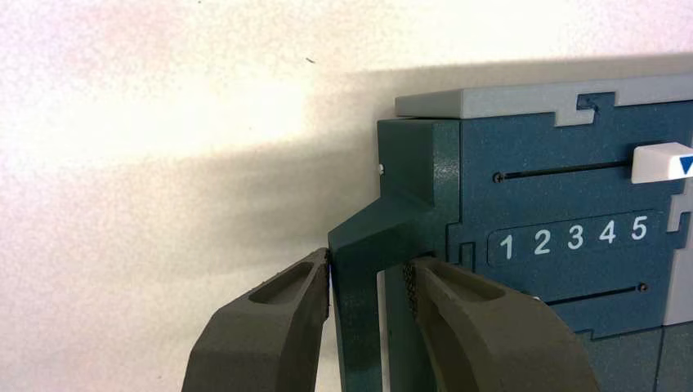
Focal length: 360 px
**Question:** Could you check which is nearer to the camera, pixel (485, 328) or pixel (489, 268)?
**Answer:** pixel (485, 328)

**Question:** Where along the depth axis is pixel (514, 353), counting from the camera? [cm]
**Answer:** 7.1

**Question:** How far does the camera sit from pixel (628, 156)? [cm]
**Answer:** 13.5

